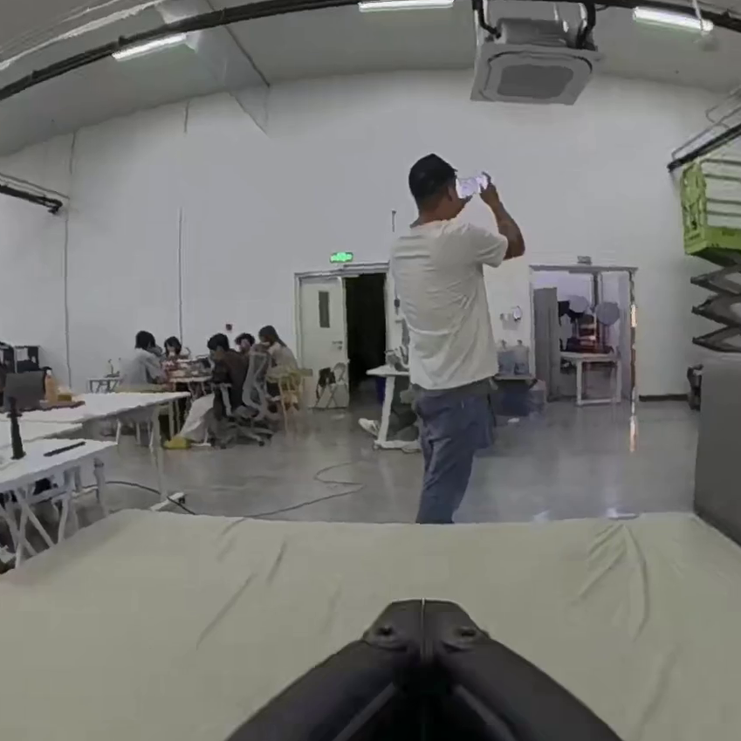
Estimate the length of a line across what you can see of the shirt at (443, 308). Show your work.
Actual span ≈ 64.5 cm
Opposite edges: (437, 389), (451, 220)
Apparent span = √((451 − 437)² + (389 − 220)²) = 170 px
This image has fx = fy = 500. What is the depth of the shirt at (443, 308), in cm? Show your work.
Depth = focal length × actual span / apparent span = 500 × 64.5 / 170 = 189.7 cm
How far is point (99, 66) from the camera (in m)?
5.157
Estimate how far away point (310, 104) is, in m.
6.870
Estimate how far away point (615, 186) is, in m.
6.856
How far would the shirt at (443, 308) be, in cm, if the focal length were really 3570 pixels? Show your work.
Depth = focal length × actual span / apparent span = 3570 × 64.5 / 170 = 1354.5 cm
